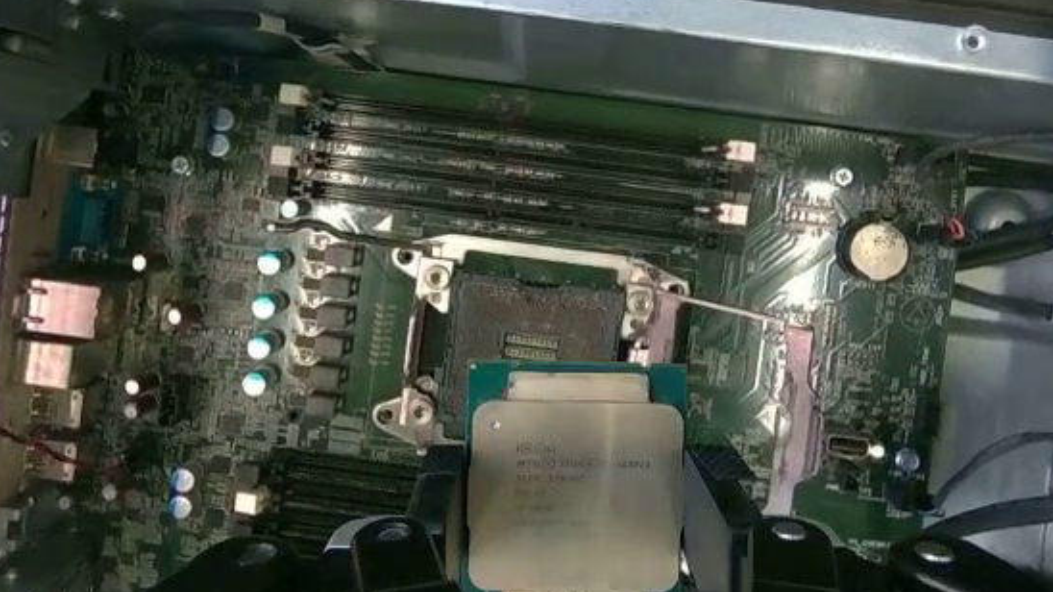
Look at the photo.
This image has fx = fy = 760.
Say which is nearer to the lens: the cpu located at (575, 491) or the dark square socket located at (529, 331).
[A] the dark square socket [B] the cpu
B
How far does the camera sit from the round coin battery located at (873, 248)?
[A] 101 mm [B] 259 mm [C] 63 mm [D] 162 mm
B
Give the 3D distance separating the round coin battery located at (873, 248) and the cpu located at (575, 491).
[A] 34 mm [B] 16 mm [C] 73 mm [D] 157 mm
D
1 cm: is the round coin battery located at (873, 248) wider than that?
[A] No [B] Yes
B
